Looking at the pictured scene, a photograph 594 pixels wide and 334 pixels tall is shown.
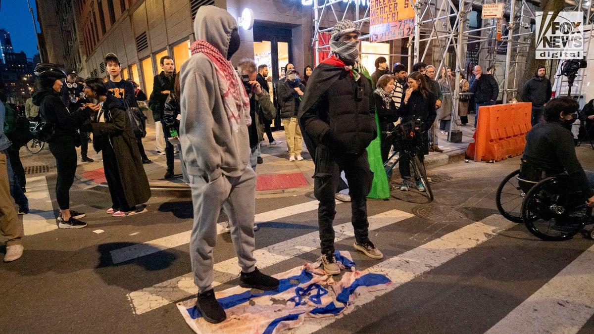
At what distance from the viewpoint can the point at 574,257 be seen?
349 centimetres

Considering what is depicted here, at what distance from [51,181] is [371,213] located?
721cm

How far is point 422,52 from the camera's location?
46.4 feet

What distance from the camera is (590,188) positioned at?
3.77m

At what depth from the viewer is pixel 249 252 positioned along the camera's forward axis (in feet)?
9.29

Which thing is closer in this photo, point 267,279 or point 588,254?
point 267,279

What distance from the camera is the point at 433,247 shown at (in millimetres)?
3764

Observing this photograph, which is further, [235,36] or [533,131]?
[533,131]

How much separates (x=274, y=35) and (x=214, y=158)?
10.7 metres

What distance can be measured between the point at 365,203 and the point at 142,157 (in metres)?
6.81

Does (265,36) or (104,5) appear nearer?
(265,36)

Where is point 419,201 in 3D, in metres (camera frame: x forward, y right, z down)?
(5.36, 1.92, 0.55)

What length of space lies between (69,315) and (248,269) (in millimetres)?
1480

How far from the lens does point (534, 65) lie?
1120cm

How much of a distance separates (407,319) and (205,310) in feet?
5.02

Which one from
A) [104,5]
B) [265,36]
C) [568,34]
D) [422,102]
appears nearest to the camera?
[422,102]

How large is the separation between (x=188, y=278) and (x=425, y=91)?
4728mm

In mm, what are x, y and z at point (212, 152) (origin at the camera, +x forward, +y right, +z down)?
(2256, -560, -95)

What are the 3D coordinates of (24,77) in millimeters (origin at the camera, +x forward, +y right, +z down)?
(38812, -31141, -10164)

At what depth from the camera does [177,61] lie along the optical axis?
45.9 feet

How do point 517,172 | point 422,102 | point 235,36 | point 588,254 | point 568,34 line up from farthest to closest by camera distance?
point 568,34, point 422,102, point 517,172, point 588,254, point 235,36

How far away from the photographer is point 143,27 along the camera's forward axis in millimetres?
17031

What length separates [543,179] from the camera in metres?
3.85
